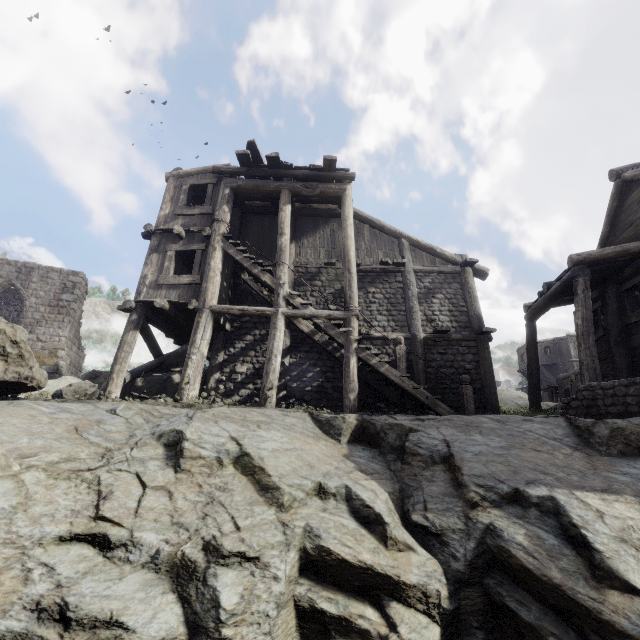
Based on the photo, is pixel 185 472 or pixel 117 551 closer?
pixel 117 551

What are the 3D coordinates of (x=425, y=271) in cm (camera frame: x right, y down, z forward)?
(431, -198, 1308)

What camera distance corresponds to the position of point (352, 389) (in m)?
9.27

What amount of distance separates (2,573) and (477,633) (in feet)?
18.7

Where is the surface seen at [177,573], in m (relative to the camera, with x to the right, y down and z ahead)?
(-1.65, 2.94, 3.71)

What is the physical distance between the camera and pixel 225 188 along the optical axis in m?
11.7

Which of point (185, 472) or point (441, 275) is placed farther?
point (441, 275)

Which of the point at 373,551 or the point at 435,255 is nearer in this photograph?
the point at 373,551

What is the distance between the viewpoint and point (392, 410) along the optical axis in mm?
10016

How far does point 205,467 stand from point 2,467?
240cm

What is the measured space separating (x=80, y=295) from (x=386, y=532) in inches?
880

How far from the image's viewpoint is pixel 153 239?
11102 mm

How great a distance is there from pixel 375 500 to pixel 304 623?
1765mm

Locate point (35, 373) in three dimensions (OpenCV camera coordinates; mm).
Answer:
(-5529, 1040, 6219)

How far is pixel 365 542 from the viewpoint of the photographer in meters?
4.49

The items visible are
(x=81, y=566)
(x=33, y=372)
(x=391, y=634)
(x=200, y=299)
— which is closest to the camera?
(x=81, y=566)

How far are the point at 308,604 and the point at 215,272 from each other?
8.94m

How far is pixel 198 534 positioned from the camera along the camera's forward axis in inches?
157

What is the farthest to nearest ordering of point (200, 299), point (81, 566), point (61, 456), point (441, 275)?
point (441, 275), point (200, 299), point (61, 456), point (81, 566)

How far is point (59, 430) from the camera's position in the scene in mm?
4867

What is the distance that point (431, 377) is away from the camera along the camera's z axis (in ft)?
38.1

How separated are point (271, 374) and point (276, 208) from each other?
7578mm

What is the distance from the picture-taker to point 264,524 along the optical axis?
4.22 m
